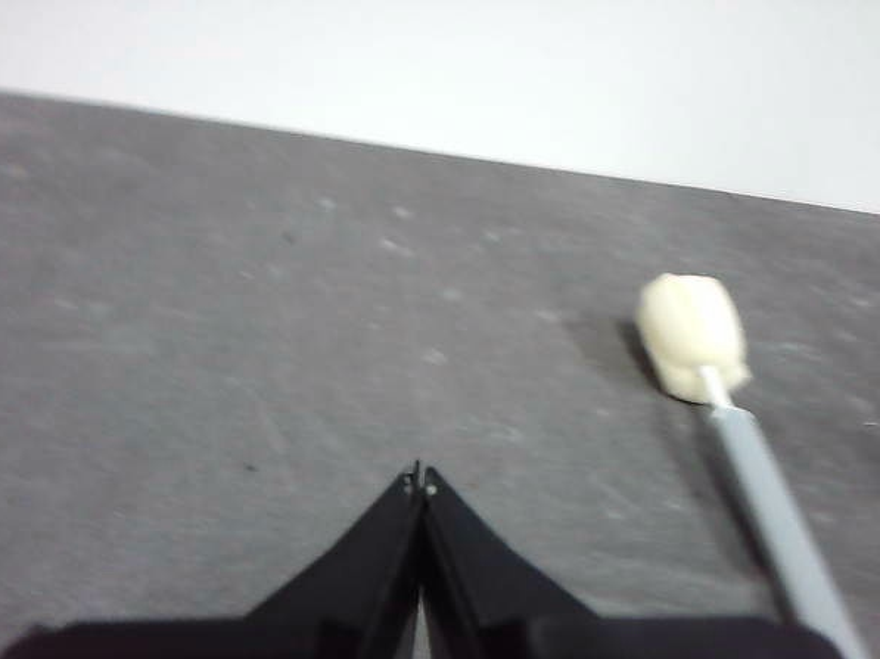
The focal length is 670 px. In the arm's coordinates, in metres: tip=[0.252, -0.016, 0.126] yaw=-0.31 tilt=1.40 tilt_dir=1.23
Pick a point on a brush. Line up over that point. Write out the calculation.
Brush: at (733, 428)
Spot straight below the gripper: below the picture
Error right in the picture ≈ 0.183 m
Error up in the picture ≈ 0.182 m
Picture right, in the arm's axes = (cos(yaw), sin(yaw)) = (cos(-0.31), sin(-0.31)) = (0.952, -0.305)
Picture up, in the arm's axes = (-sin(yaw), cos(yaw)) = (0.305, 0.952)
Move = error right × picture right + error up × picture up = 0.183 × (0.952, -0.305) + 0.182 × (0.305, 0.952) = (0.230, 0.117) m
Goal = tip + move = (0.252, -0.016) + (0.230, 0.117) = (0.482, 0.101) m
Distance to move = √(0.230² + 0.117²) = 0.258 m
Lined up to begin with (within 0.02 m)? 0.258 ≥ 0.02, so no
